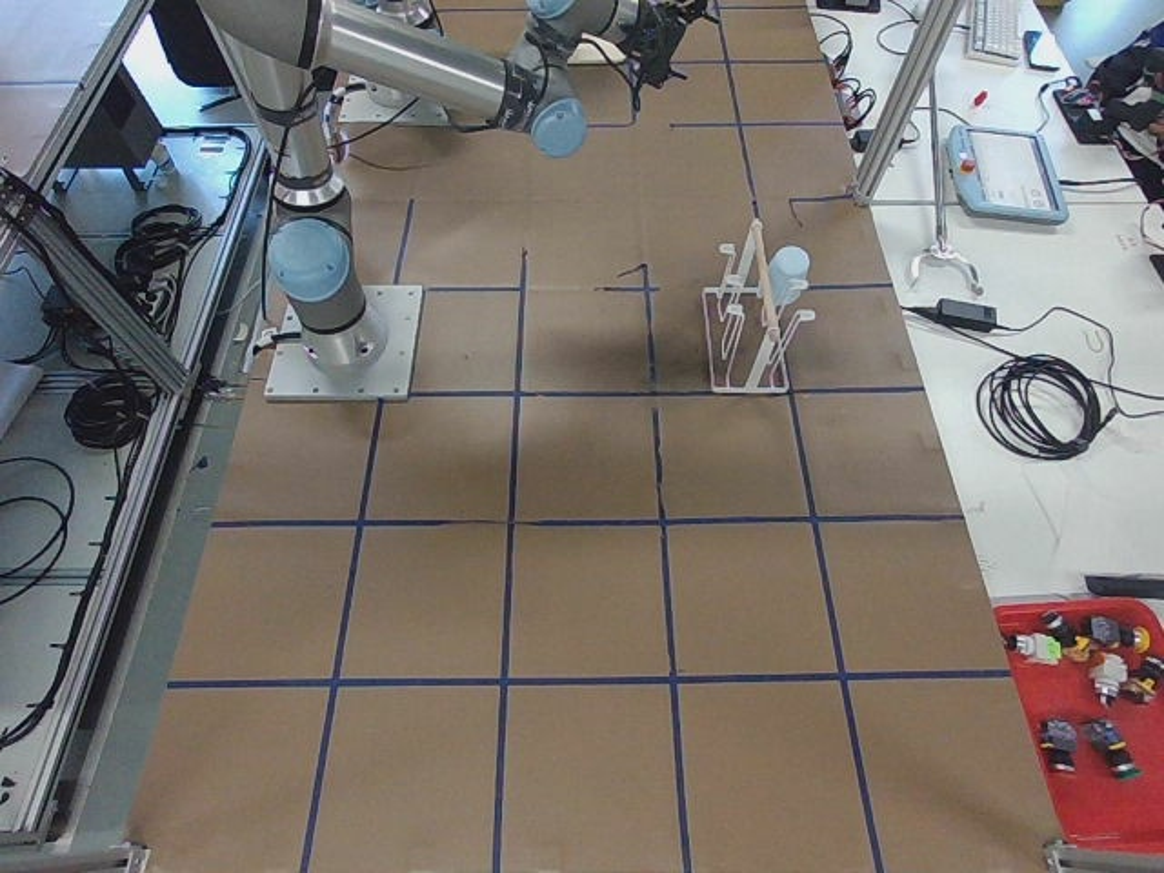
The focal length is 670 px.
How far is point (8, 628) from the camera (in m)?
1.630
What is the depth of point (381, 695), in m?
0.936
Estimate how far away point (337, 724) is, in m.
0.919
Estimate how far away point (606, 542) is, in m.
1.045
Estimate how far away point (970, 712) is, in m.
0.918
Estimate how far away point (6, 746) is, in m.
1.505
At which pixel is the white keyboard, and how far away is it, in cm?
(997, 39), 176.6 cm
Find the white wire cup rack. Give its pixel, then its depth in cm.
(746, 350), 121.0 cm
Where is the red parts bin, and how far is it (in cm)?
(1088, 672), 100.0 cm
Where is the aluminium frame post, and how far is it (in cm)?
(897, 110), 121.4 cm
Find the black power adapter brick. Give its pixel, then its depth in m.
(964, 313), 1.330 m
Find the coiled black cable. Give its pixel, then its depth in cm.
(1039, 406), 124.4 cm
